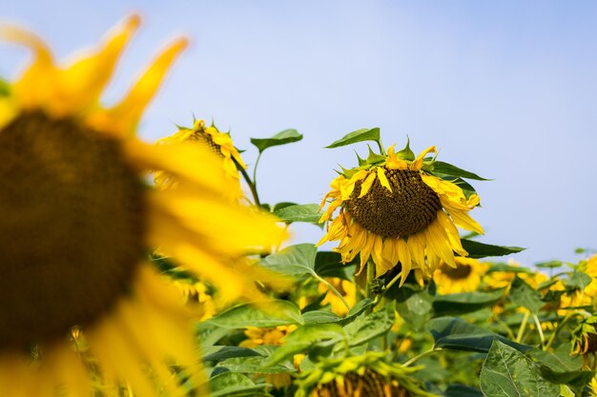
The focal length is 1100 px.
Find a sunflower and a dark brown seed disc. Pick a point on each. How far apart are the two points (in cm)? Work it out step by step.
Sunflower: at (398, 213), depth ≈ 148.9 cm
Dark brown seed disc: at (395, 205), depth ≈ 148.2 cm
Difference in the image plane ≈ 1.2 cm
Depth difference = 148.9 - 148.2 = 0.7 cm
Distance = sqrt(difference in the image plane^2 + depth difference^2) = sqrt(1.2^2 + 0.7^2) = 1.4 cm
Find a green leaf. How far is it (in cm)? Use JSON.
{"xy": [465, 336], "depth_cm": 145.5}
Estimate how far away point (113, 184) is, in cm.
96.6
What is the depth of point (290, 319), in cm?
115.1
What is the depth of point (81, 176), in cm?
95.0
